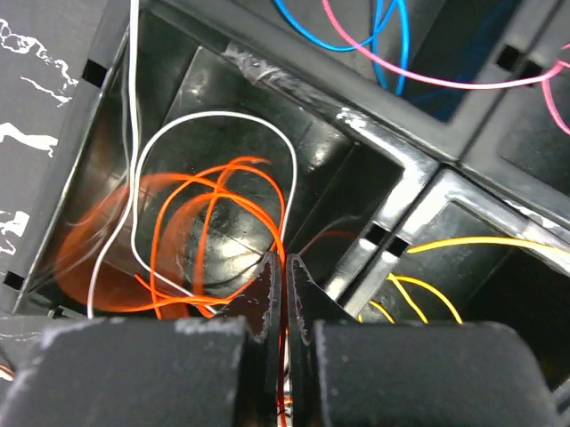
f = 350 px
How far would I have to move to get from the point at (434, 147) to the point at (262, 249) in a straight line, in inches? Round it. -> My estimate is 5 inches.
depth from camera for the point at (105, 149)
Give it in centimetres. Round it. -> Somewhere near 14 centimetres.
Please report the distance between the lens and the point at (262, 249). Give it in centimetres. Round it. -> 22 centimetres, roughly.
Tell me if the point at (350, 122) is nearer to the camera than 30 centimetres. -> Yes.
